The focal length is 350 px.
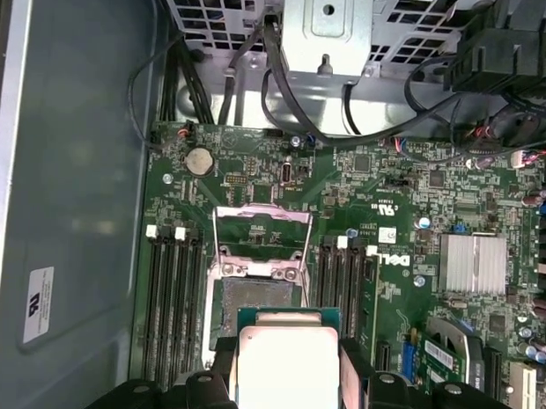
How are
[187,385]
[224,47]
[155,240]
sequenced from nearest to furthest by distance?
[187,385] < [155,240] < [224,47]

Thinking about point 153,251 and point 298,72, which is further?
point 153,251

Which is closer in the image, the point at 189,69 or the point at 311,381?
the point at 311,381

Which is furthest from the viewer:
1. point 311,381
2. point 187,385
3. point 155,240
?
point 155,240

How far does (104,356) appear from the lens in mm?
221

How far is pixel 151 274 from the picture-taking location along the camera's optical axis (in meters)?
0.254

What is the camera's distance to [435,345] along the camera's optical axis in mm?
219

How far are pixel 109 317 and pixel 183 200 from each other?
3.71 inches

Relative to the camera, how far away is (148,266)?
10.09 inches

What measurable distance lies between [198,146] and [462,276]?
216 mm

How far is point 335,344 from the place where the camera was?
0.147m

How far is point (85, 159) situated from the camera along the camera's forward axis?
0.176 m

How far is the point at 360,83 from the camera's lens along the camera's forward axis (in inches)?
11.25

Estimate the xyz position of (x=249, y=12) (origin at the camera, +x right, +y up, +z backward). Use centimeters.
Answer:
(-1.5, 12.5, -22.7)

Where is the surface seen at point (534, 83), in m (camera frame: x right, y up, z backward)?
(0.153, 0.071, -0.206)

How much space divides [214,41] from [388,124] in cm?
15.2

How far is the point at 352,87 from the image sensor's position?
0.285m

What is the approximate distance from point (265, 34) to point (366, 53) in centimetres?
5.9

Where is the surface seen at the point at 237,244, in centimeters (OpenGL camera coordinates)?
(-2.7, -3.0, -26.1)

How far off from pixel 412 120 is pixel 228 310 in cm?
19.3

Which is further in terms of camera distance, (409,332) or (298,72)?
(409,332)

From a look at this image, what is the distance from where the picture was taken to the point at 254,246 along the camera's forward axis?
261mm

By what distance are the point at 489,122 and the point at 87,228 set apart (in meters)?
0.280
